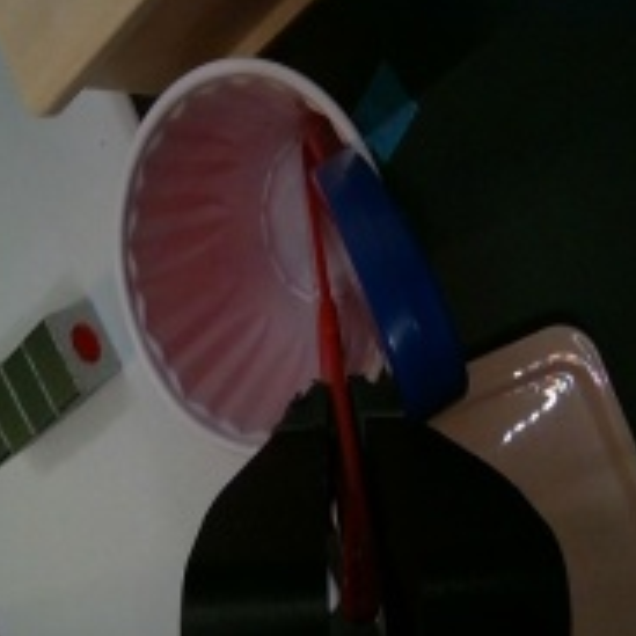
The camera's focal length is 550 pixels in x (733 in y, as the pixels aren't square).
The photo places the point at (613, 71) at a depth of 24.0cm.
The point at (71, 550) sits 37.8cm from the camera.
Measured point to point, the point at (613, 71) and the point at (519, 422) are 12.8cm apart.
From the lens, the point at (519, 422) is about 27.2cm away.
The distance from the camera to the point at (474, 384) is 27.4cm.
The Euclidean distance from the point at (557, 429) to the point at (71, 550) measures 32.4cm.
